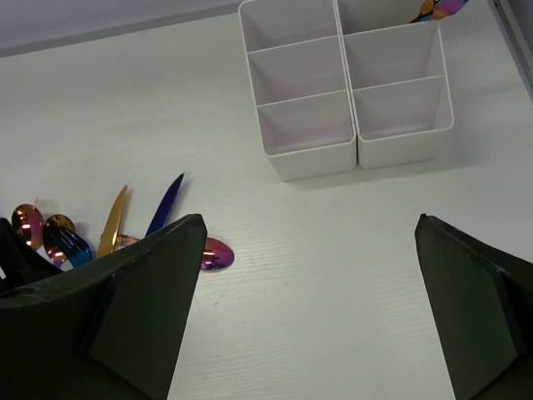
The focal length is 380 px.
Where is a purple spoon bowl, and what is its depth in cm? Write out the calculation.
Position in the image: (215, 254)
Opposite edges: (215, 270), (222, 242)
Span in pixels = sqrt((222 - 215)^2 + (270 - 242)^2) = 29 px
True span ≈ 3.0 cm
Depth = focal length * true span / span in pixels = 380 * 3.0 / 29 = 39.3 cm
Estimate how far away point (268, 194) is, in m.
0.440
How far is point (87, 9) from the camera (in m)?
0.567
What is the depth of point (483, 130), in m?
0.439
